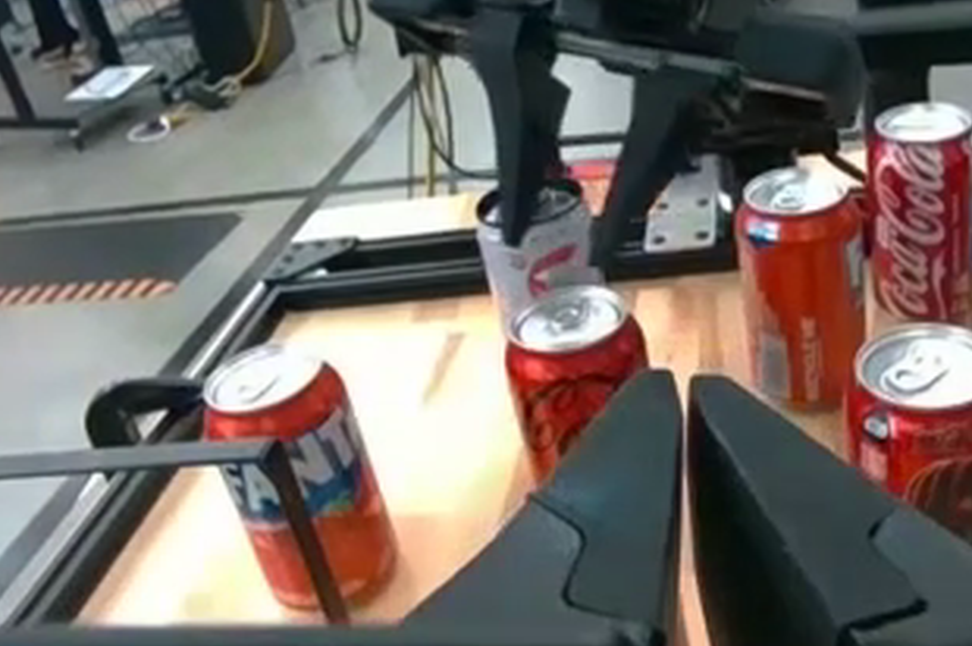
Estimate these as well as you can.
(1) For grasp planning: is the width of the orange can at x=801, y=224 more than 3.6 centimetres? (yes/no)
Solution: Yes.
(2) To reach the red can at x=575, y=352, does the Coca-Cola can at x=917, y=155 need to go left or right, judging by the image?
Solution: Left.
(3) To bring the Coca-Cola can at x=917, y=155 over to the red can at x=575, y=352, does the robot need to move it down or up in the image?
Solution: Down.
(4) Which side of the image would the Coca-Cola can at x=917, y=155 move toward on its way to the white can at x=522, y=290, the left or the right?
Solution: Left.
(5) In the wrist camera image, which vertical direction is the orange can at x=801, y=224 from the red can at x=575, y=352? Reply with down or up.
Solution: Up.
(6) To get the orange can at x=801, y=224 over to the red can at x=575, y=352, would it have to go right or left in the image?
Solution: Left.
